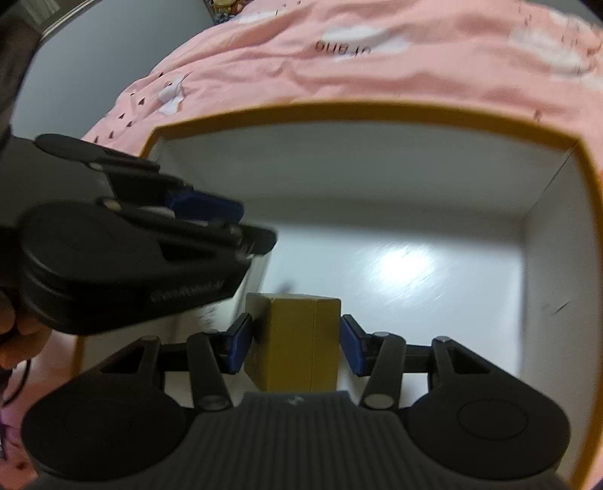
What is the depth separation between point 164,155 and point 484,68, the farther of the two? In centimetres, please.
Roughly 4.3 cm.
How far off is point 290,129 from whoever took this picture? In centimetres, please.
That's 16.2 cm.
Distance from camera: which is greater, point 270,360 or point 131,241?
Point 270,360 is farther.
